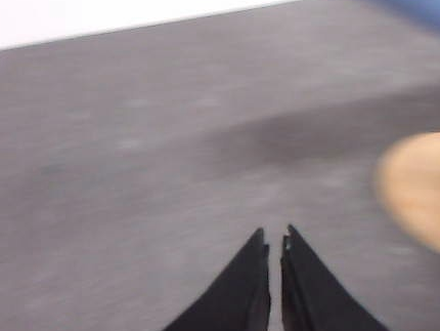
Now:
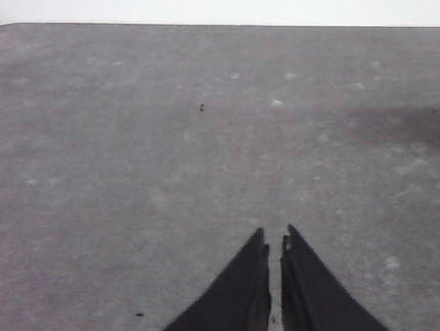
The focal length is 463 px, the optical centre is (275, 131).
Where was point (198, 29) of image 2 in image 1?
[20, 52]
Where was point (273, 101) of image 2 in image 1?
[128, 143]
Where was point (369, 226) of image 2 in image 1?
hidden
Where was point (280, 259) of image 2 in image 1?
on the gripper
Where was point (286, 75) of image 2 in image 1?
[133, 103]
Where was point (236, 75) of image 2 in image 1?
[81, 114]
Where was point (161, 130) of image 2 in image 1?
[17, 214]
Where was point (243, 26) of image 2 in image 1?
[71, 38]
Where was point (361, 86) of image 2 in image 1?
[209, 102]
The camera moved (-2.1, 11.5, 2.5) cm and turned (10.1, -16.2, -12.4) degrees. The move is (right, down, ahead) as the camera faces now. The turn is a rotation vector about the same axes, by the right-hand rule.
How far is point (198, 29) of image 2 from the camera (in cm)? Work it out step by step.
In image 1: (20, 52)
Lens distortion: small
Corrected for the turn = (20, 52) rotated by (-10.1, 16.2, 12.4) degrees = (185, 105)
Disparity in y = 105 - 29 = 76 px
Pixels from centre = 105 - 131 = -26 px
Depth = (focal length × move down - pixels from centre × move ahead) / disparity = (463 × 11.5 - (-26) × 2.5) / 76 = (5324.5 - (-65)) / 76 = 5389.5 / 76 = 70.9 cm
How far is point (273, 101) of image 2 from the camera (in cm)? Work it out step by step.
In image 1: (128, 143)
Lens distortion: small
Corrected for the turn = (128, 143) rotated by (-10.1, 16.2, 12.4) degrees = (254, 206)
Disparity in y = 206 - 101 = 105 px
Pixels from centre = 206 - 131 = 75 px
Depth = (focal length × move down - pixels from centre × move ahead) / disparity = (463 × 11.5 - 75 × 2.5) / 105 = (5324.5 - 187.5) / 105 = 5137 / 105 = 48.9 cm
